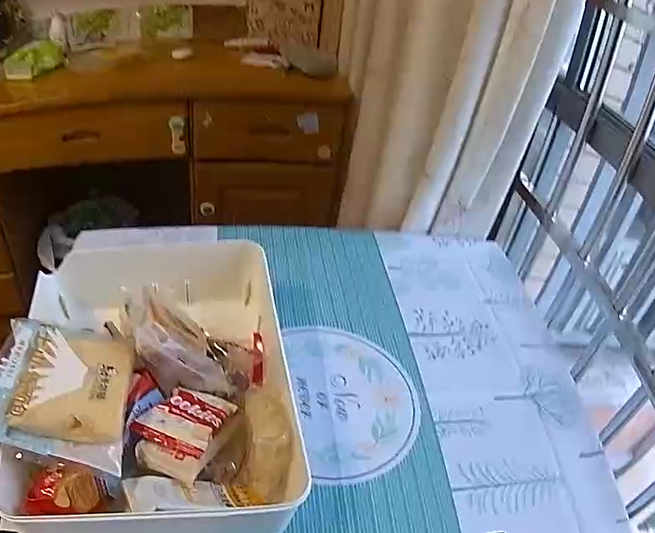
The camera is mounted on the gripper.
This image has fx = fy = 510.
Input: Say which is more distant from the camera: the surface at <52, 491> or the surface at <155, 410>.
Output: the surface at <155, 410>
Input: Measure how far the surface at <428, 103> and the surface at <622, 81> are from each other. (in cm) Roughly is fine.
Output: 33 centimeters
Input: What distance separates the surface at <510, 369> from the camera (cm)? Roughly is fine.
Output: 61 centimeters
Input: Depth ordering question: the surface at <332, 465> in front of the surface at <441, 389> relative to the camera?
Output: yep
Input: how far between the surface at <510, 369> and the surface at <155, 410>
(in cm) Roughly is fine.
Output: 43 centimeters
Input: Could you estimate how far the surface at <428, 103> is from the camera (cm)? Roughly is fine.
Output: 68 centimeters
